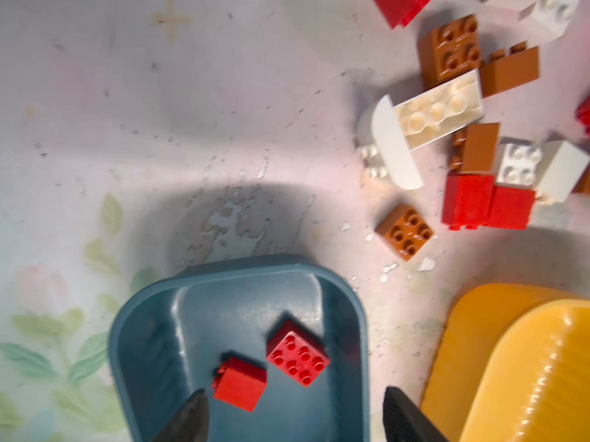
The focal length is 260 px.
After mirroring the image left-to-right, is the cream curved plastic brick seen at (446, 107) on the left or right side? left
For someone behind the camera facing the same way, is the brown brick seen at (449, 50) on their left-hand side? no
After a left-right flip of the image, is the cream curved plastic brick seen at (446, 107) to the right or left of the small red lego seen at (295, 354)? left
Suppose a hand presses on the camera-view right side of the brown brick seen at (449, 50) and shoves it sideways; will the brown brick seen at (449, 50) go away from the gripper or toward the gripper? toward the gripper
